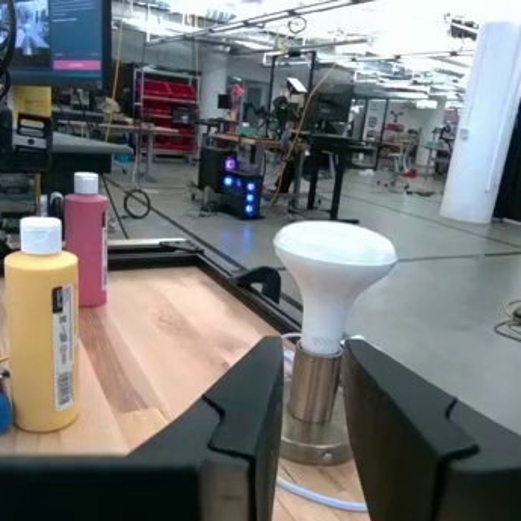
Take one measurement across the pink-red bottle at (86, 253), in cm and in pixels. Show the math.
Real span ≈ 16.4 cm
Opposite edges: (86, 172), (86, 305)
Span in the image = 305 - 172 = 133 px
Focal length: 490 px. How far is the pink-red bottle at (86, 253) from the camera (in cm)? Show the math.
Depth = focal length × real span / span in the image = 490 × 16.4 / 133 = 60.4 cm
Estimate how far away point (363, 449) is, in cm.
8.9
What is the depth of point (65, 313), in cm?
35.6
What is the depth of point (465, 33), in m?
5.861
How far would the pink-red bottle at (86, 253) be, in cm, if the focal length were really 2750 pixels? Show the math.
Depth = focal length × real span / span in the image = 2750 × 16.4 / 133 = 339.1 cm
